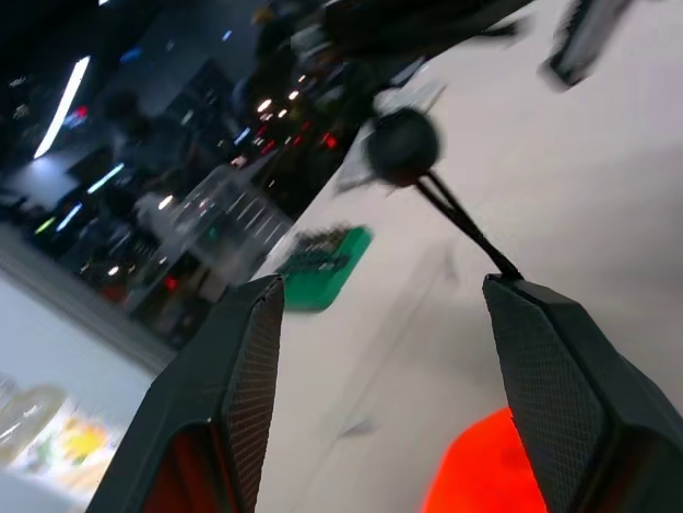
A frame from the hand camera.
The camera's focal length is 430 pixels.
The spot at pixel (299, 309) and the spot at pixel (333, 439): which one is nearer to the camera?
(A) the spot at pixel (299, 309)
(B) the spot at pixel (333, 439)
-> B
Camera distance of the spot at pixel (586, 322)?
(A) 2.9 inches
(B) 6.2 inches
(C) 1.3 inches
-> A
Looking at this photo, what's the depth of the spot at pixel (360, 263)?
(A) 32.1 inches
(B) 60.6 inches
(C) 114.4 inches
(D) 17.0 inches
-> D
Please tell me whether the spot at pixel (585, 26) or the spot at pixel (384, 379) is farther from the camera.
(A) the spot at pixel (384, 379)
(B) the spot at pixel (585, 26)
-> A
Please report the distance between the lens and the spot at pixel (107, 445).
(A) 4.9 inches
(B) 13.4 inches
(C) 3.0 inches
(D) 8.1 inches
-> B
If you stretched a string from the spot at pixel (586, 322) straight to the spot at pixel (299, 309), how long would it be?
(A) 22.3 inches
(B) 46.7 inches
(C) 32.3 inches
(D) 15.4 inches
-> D
